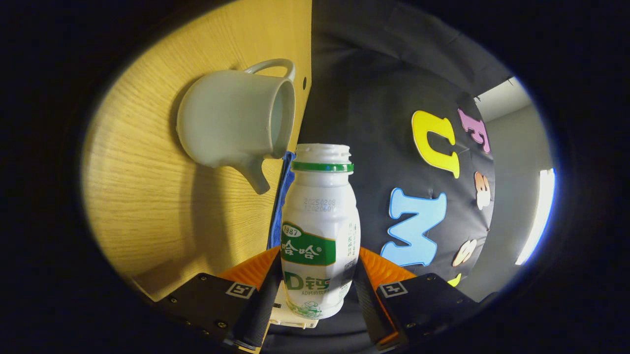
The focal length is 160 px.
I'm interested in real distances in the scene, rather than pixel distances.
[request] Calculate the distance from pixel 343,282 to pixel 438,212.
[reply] 580 mm
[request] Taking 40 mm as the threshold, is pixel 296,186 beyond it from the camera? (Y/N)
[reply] Y
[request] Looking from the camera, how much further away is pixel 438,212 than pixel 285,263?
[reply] 367 mm
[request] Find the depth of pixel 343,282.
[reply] 92 mm
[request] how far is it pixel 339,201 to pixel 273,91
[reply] 72 mm
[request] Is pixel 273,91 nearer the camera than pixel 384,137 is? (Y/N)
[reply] Y
